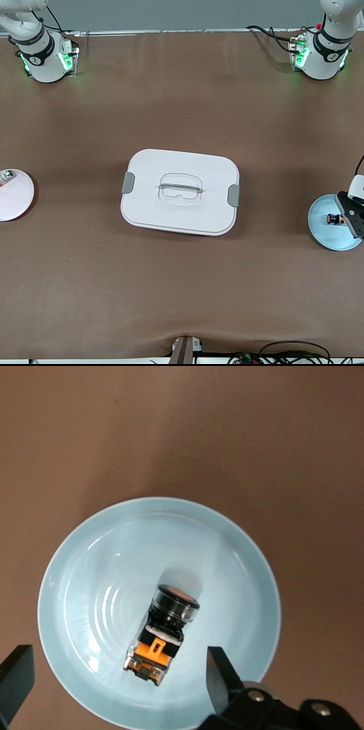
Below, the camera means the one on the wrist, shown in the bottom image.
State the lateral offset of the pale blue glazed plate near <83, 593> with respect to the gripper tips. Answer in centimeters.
Left 3.4 cm

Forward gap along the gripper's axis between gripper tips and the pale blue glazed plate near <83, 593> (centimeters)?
7.6 cm

